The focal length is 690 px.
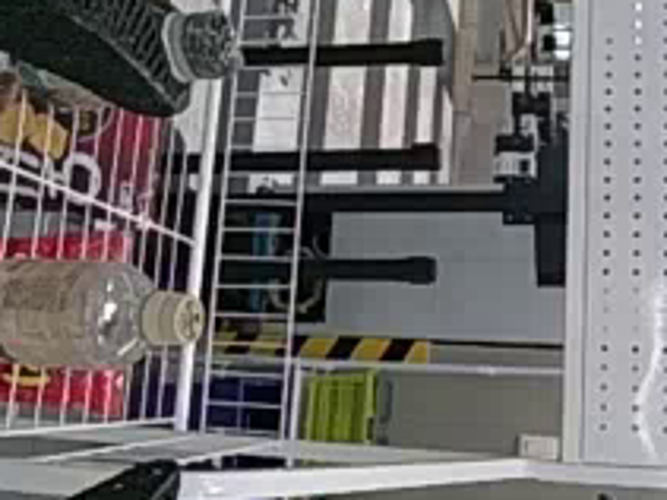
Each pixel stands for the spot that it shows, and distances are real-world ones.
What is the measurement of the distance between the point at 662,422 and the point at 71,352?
423 mm

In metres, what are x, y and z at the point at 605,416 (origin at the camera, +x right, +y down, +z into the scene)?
(0.219, 0.134, 0.521)

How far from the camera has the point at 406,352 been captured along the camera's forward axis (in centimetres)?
223.4

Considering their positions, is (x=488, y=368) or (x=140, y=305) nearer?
(x=140, y=305)

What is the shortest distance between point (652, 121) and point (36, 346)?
0.487 metres

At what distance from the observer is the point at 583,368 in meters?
0.533

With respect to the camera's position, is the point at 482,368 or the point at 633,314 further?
the point at 482,368

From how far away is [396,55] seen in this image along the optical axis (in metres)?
1.915

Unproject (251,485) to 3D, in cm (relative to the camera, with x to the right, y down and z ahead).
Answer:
(-4.3, 12.8, 37.8)

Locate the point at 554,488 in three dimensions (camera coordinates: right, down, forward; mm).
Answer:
(677, 735, 1998)

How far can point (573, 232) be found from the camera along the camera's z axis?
55.7cm

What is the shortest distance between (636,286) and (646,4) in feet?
0.825

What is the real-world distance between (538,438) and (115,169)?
5.653ft

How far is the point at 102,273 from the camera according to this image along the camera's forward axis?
0.413 metres

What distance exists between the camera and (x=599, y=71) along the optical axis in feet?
1.897

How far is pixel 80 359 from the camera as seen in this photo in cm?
41.3

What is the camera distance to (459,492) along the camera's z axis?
211.2 cm

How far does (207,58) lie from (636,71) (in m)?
0.362

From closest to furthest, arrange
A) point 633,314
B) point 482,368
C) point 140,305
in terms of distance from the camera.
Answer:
1. point 140,305
2. point 633,314
3. point 482,368

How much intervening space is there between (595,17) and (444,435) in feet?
5.834

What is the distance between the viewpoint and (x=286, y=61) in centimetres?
200.9

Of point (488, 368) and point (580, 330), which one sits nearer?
point (580, 330)

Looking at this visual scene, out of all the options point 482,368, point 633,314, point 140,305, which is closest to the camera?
point 140,305
